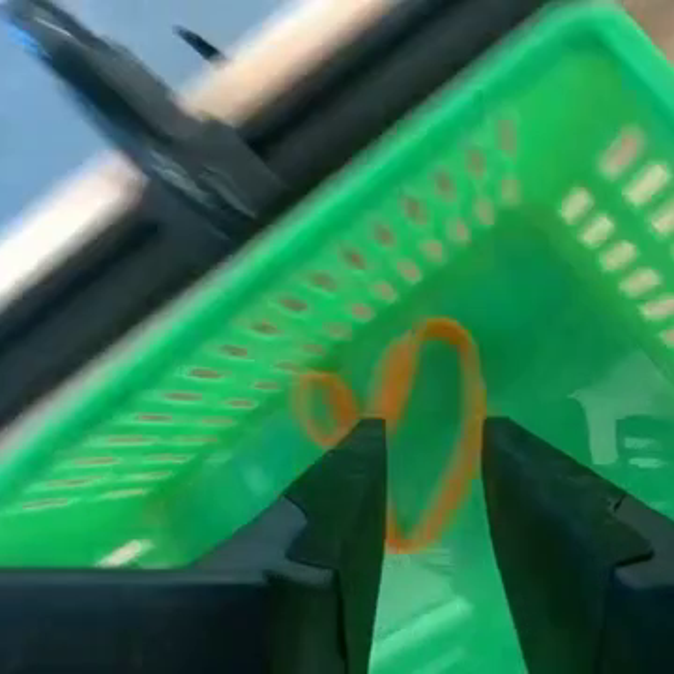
Q1. Should the TCP slide left or right to align with the green basket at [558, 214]?
A1. Right.

Q2. If we only count the gripper's forward direction, how far is the green basket from the fingertips, in centimeters?
A2. 4cm.

